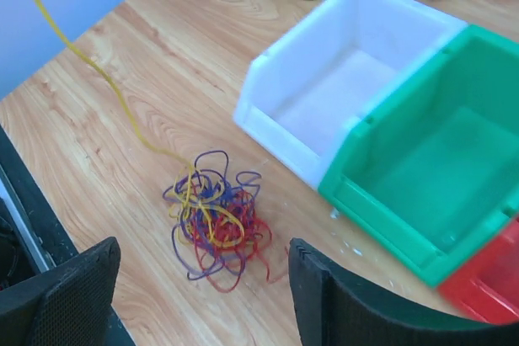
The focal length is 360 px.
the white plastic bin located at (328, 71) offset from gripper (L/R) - 12.9cm right
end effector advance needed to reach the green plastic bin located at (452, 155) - 16.9cm
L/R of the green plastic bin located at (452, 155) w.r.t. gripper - right
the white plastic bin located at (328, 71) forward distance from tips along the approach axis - 29.6cm
